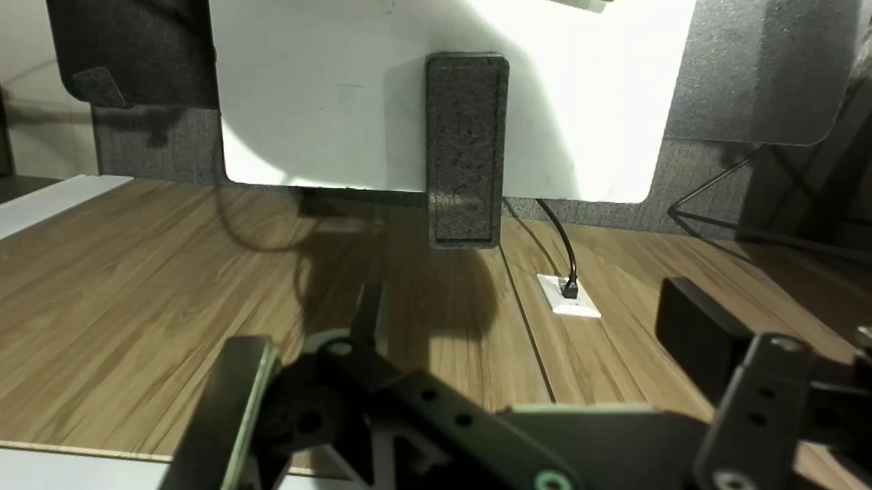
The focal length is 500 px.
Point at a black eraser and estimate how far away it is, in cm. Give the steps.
Position in the image: (467, 150)
Endpoints: (464, 247), (467, 53)
Size in the image = √((467 - 464)² + (247 - 53)²) = 194 px
Physical size ≈ 12.8 cm
Distance from the camera = focal length · physical size / size in the image = 500 · 12.8 / 194 = 33.0 cm
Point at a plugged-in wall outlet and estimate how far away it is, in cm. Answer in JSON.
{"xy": [572, 305], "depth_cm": 90.8}
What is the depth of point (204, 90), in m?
0.386
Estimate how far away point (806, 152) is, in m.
1.265
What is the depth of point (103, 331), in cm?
68.2
